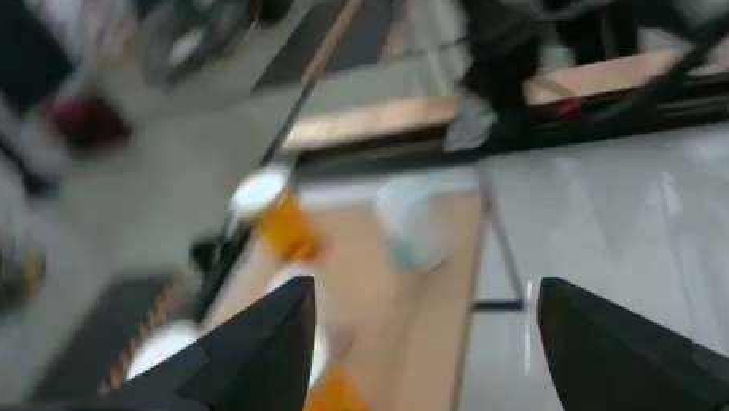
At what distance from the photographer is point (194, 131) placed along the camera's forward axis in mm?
3202

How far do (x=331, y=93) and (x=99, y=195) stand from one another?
58.88 inches

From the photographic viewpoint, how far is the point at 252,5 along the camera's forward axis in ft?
13.22

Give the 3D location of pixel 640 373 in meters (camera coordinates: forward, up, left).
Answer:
(0.069, -0.023, -0.038)

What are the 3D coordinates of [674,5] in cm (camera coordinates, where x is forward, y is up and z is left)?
(27.4, 10.9, -16.9)

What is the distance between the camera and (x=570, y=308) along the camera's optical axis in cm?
8.9

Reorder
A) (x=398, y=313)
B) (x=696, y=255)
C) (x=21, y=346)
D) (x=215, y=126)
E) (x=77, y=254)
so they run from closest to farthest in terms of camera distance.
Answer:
(x=398, y=313) → (x=696, y=255) → (x=21, y=346) → (x=77, y=254) → (x=215, y=126)

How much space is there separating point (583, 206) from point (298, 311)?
19.86 inches

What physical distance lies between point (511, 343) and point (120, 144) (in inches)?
142.49

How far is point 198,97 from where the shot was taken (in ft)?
11.84

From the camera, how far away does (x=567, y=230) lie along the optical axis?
517mm

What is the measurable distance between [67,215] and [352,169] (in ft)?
9.37

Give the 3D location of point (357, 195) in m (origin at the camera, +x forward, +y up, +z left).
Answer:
(0.703, 0.014, 0.009)

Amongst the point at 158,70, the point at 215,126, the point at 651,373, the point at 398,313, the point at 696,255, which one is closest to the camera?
the point at 651,373

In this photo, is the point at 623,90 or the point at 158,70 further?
the point at 158,70

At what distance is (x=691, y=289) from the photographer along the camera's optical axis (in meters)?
0.42

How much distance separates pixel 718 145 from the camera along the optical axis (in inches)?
20.40

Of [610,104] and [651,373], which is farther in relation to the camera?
[610,104]

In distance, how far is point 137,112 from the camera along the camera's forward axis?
151.28 inches

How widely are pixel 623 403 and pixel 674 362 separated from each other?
0.037 feet

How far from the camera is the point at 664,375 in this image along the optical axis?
6.4cm

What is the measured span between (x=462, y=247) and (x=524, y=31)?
275mm

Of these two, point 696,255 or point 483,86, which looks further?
point 483,86
